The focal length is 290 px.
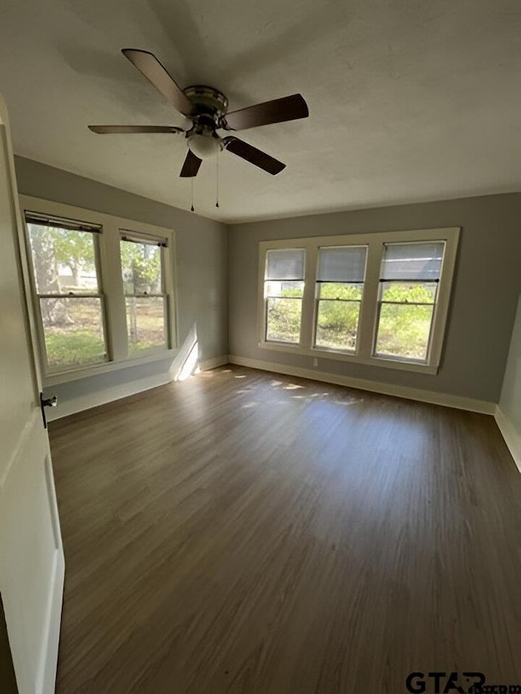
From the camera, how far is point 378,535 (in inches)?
70.1

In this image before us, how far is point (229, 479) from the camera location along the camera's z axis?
226 cm

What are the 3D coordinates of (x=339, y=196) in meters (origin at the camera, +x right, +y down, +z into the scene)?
(0.98, -1.87, 3.59)

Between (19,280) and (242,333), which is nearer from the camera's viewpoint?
(19,280)

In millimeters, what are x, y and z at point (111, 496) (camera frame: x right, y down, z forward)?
(-1051, 1060, 2043)

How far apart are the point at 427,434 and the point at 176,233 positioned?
414 cm

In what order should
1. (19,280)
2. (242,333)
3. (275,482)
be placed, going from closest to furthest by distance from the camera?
(19,280) → (275,482) → (242,333)

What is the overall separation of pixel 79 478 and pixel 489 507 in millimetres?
3012

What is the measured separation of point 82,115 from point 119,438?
2.64m

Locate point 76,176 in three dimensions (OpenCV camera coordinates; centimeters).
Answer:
(-195, -180, 306)

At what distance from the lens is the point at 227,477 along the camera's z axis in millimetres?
2287

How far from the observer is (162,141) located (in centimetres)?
230

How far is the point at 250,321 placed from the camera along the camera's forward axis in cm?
531

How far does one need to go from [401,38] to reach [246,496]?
273cm

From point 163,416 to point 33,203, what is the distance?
247 centimetres

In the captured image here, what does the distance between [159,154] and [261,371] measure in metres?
3.55

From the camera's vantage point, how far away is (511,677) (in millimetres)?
1134

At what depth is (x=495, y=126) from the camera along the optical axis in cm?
199

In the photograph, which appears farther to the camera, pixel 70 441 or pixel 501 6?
pixel 70 441

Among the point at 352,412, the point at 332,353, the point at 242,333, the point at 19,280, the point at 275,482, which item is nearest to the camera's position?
the point at 19,280

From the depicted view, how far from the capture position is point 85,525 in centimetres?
180

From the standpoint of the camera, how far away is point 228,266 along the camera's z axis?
5316 millimetres

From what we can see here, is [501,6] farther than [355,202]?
No
